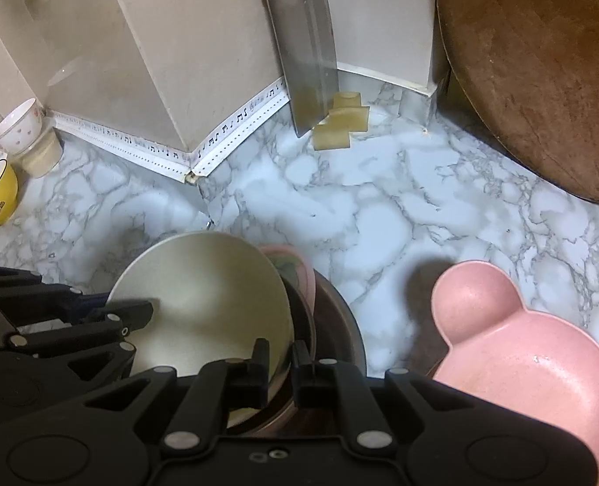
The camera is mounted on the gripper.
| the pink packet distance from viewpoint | no pink packet visible |
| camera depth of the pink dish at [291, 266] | 8.6 in |
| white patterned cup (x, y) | [18, 125] |
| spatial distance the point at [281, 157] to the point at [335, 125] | 3.0 in |
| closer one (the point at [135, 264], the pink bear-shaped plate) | the point at [135, 264] |
